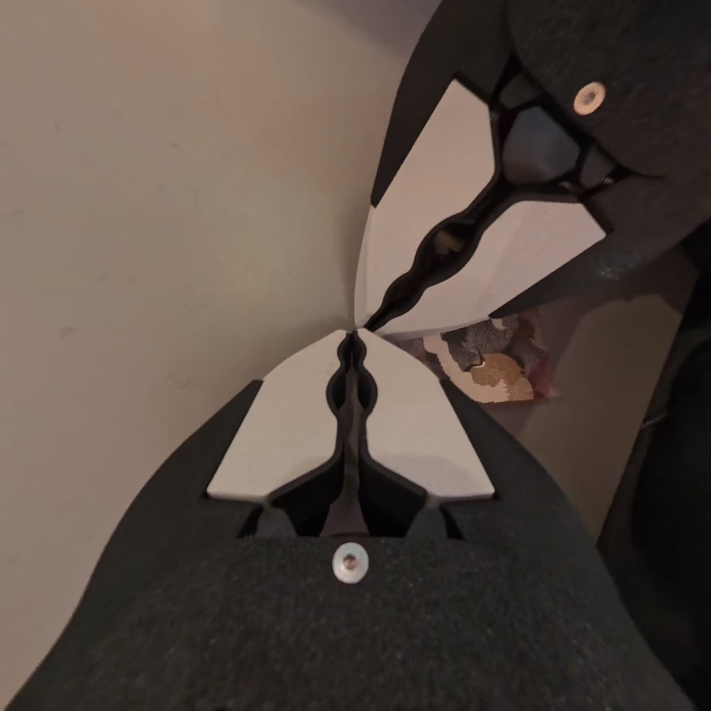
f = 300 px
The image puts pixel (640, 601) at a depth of 151mm.
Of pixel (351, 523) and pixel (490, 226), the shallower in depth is pixel (490, 226).
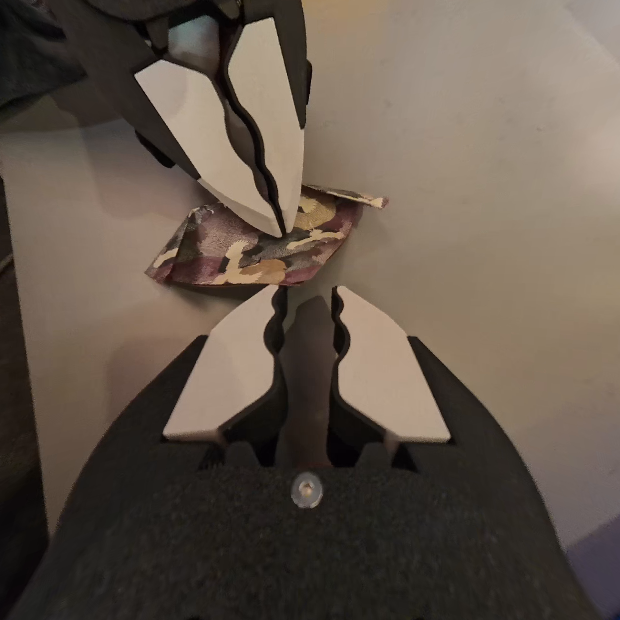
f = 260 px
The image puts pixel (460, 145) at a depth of 198mm.
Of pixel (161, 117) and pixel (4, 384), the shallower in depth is pixel (161, 117).
